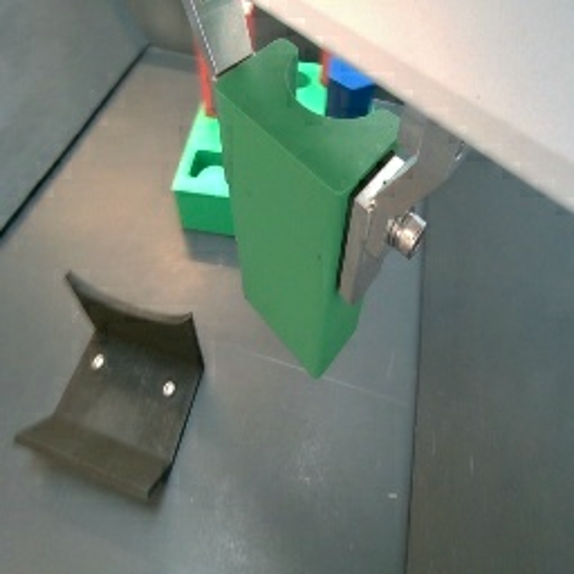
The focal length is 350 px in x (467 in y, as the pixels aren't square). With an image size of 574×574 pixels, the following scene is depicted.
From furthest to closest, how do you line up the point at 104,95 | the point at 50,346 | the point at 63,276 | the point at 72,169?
the point at 104,95 > the point at 72,169 > the point at 63,276 > the point at 50,346

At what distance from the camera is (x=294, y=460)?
1.032 feet

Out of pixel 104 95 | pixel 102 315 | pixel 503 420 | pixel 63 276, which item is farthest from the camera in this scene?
pixel 104 95

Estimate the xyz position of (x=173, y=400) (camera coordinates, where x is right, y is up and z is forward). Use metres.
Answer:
(-0.101, -0.080, 0.330)

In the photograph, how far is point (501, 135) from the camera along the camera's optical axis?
6.6 cm

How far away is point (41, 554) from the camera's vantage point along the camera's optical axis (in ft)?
0.911

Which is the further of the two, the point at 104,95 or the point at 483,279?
the point at 104,95

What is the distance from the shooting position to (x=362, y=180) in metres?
0.107

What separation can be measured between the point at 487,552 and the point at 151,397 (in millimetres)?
286

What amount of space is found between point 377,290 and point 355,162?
0.307 meters

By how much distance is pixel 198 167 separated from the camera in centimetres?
43.4

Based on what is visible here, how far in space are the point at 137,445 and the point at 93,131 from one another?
0.378m

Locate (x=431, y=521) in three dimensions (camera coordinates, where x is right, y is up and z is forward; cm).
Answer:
(12.0, -13.9, 27.5)

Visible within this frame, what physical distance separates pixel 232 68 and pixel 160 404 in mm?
263

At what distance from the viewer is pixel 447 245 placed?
39.3 centimetres

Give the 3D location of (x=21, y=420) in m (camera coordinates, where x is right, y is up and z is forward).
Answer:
(-0.242, -0.094, 0.324)

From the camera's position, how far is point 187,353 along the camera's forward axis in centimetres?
33.1

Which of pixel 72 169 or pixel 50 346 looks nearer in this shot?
pixel 50 346

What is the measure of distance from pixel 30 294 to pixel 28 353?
58mm

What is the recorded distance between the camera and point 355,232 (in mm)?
109

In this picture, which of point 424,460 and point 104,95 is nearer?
point 424,460

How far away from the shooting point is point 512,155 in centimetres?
6.6

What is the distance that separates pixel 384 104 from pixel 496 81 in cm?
54.9
